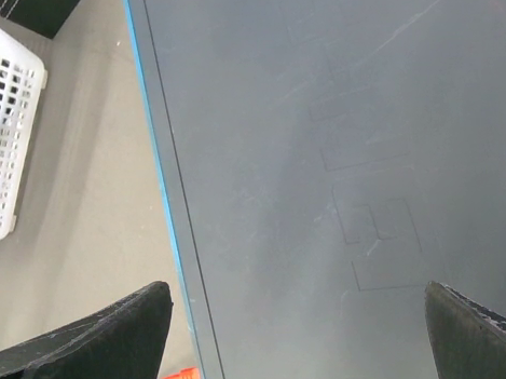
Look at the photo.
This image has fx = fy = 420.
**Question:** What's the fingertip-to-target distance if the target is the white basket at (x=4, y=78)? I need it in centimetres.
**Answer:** 40 cm in a straight line.

